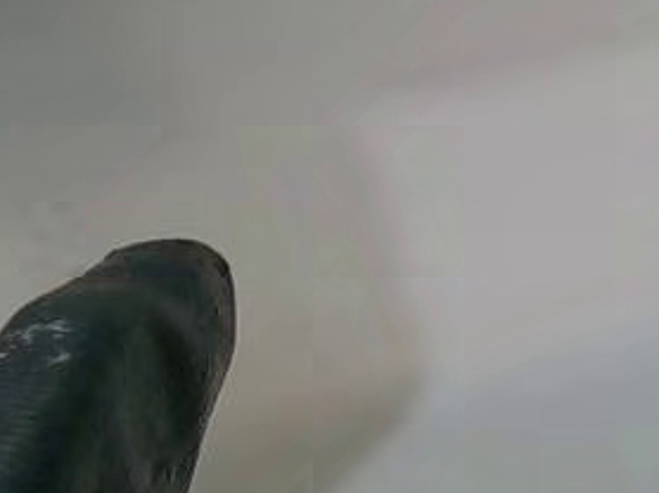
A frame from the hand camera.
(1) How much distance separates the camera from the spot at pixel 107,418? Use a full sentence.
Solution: The depth of the spot at pixel 107,418 is 71 millimetres.
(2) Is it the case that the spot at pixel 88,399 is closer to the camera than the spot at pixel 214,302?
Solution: Yes.
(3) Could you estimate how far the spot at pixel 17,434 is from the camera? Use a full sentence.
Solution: From where the picture was taken, the spot at pixel 17,434 is about 66 millimetres away.
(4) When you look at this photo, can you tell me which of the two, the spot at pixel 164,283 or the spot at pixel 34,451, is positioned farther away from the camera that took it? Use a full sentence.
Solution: Of the spot at pixel 164,283 and the spot at pixel 34,451, the more remote from the camera is the spot at pixel 164,283.
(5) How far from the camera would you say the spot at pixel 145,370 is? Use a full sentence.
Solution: The camera is separated from the spot at pixel 145,370 by 77 millimetres.
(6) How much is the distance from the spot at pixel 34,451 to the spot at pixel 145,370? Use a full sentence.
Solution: distance from the spot at pixel 34,451 to the spot at pixel 145,370 is roughly 13 millimetres
